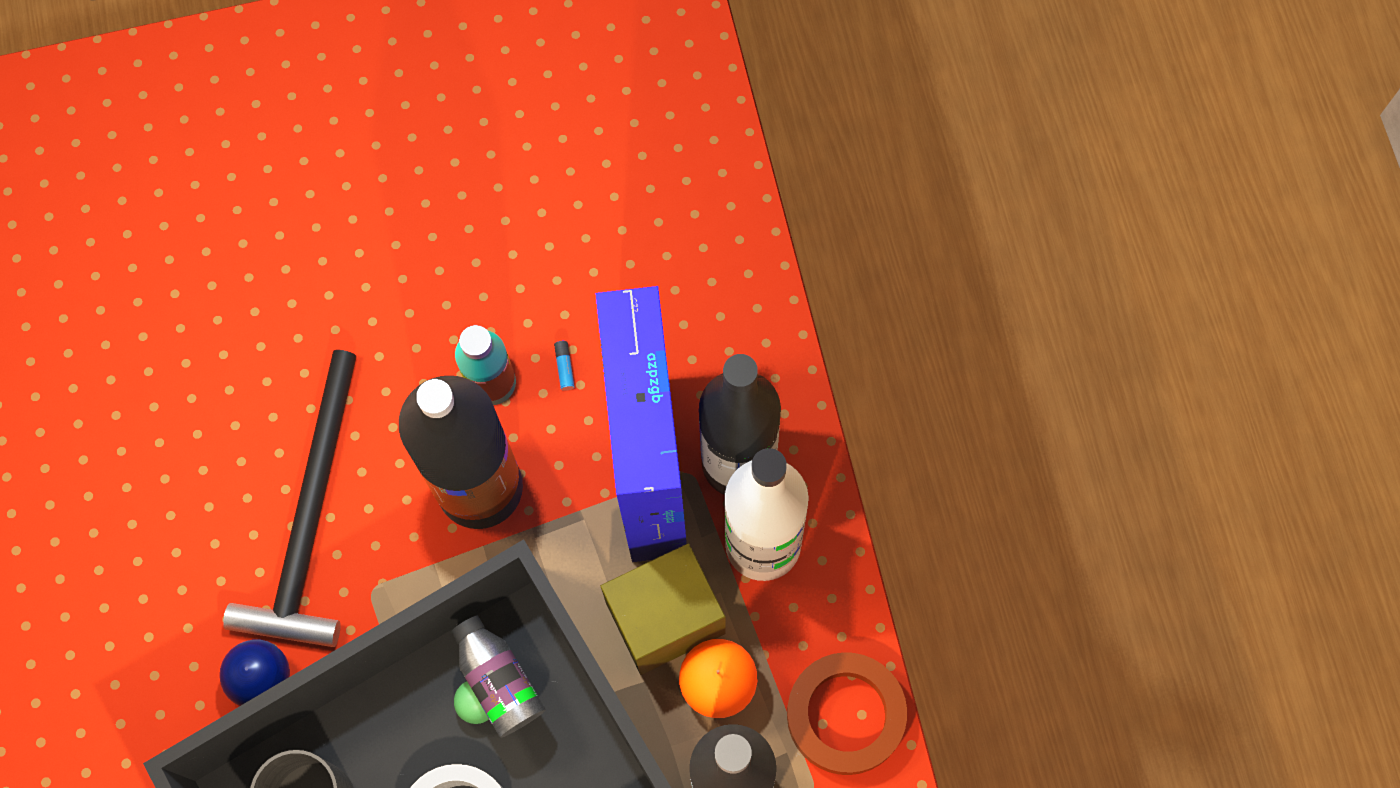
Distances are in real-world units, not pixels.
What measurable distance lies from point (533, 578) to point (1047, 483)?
122.1cm

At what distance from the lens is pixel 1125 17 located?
3.032m

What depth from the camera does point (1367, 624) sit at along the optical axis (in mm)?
2739

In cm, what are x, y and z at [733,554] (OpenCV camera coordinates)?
(3.3, 15.6, 185.6)

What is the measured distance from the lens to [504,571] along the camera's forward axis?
180.8 cm

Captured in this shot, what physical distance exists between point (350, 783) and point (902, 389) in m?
1.260

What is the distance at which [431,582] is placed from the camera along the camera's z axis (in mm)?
1908

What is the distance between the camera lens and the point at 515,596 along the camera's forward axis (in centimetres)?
190.0

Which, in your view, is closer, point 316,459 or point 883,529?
point 316,459

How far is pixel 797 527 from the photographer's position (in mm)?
1737

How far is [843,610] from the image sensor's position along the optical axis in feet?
6.213

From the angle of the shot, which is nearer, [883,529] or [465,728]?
[465,728]

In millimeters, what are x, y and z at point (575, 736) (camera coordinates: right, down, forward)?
(-121, 333, 1858)

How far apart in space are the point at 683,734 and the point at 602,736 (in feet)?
0.258

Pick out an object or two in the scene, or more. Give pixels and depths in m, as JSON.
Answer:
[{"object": "ball", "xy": [252, 670], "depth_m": 1.818}, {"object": "bottle", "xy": [765, 516], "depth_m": 1.701}]

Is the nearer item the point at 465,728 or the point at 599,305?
the point at 599,305

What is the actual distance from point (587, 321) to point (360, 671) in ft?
1.408

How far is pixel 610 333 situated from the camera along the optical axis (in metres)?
1.692
